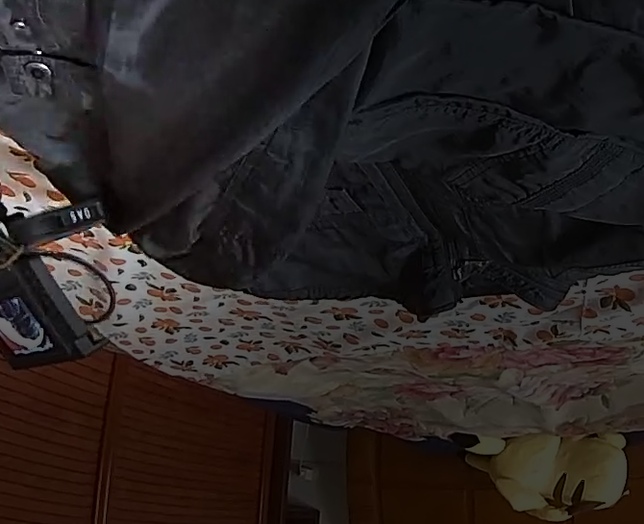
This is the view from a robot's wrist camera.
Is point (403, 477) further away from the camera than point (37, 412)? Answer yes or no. yes
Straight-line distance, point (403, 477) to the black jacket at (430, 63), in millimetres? approx 1793 millimetres
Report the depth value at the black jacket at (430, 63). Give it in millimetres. Estimated at 275 millimetres.
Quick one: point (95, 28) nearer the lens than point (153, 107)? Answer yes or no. yes
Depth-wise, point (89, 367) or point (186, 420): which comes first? It looks like point (89, 367) is nearer.
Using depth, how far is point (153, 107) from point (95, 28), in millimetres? ~58 millimetres
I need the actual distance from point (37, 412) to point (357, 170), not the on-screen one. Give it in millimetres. I get 917 millimetres.
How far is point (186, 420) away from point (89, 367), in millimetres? Close to 351 millimetres.
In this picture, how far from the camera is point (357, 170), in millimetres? It's roughly 411 millimetres from the lens.
